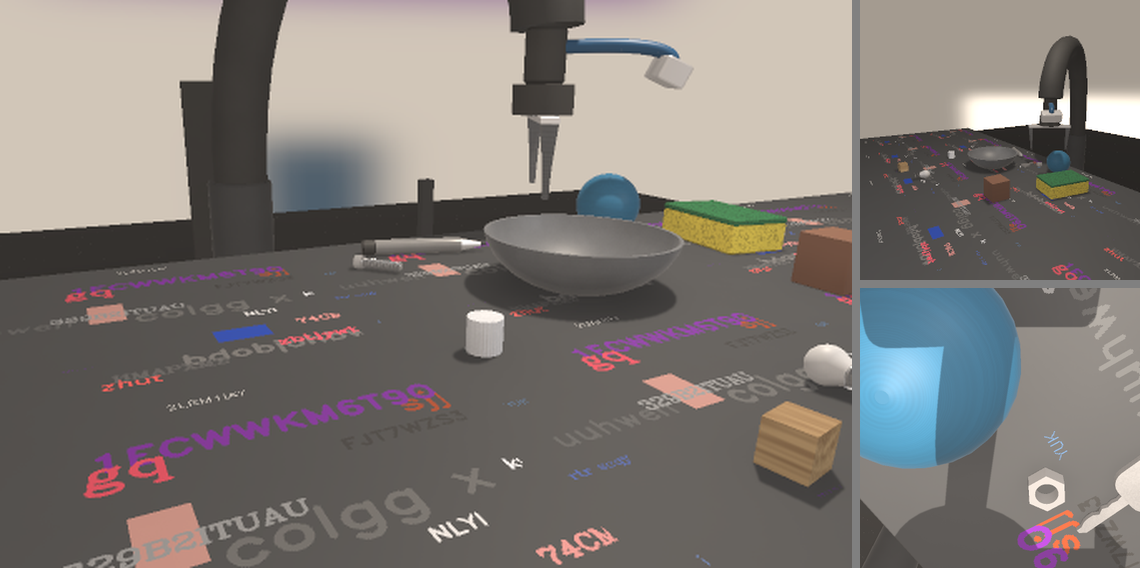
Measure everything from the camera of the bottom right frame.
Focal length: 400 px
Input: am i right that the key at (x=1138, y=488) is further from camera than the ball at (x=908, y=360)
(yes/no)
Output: Yes.
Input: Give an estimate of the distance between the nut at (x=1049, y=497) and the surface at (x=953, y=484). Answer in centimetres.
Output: Approx. 4.5 centimetres.
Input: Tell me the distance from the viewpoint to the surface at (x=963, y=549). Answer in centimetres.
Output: Approx. 20.6 centimetres.
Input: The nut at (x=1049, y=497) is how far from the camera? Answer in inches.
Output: Approx. 7.4 inches.
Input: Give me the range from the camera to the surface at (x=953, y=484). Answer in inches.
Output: Approx. 7.5 inches.
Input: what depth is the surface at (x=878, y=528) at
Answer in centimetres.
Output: Approx. 121.9 centimetres.
